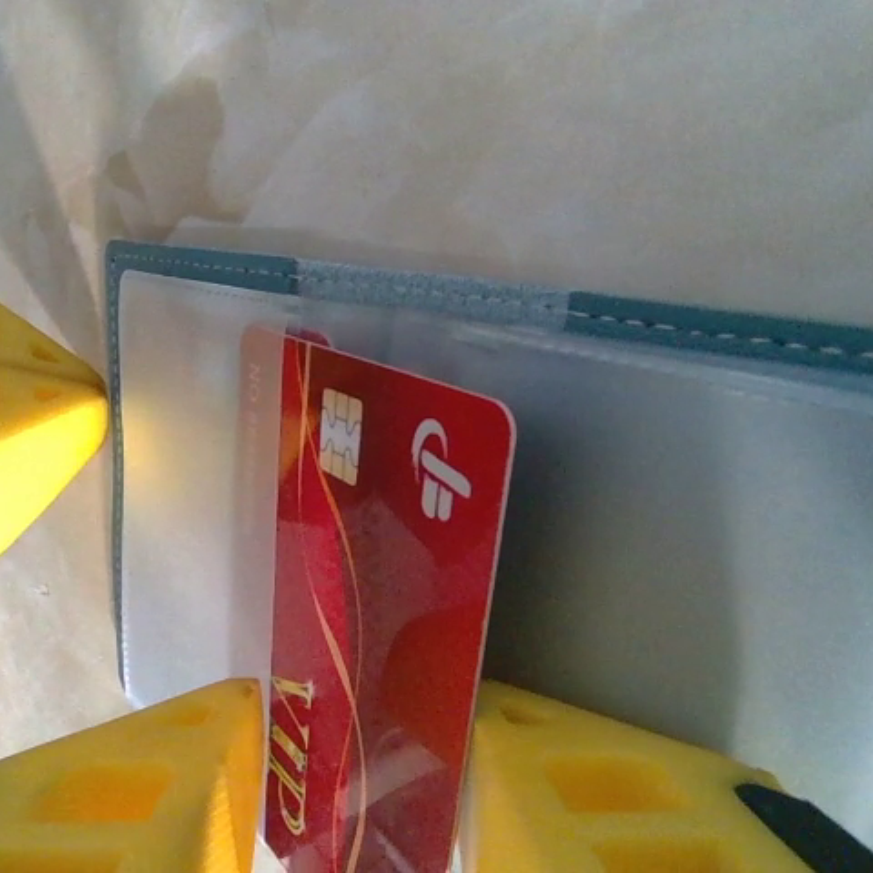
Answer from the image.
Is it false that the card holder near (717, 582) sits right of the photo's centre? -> no
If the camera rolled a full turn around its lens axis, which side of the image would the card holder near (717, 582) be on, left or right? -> right
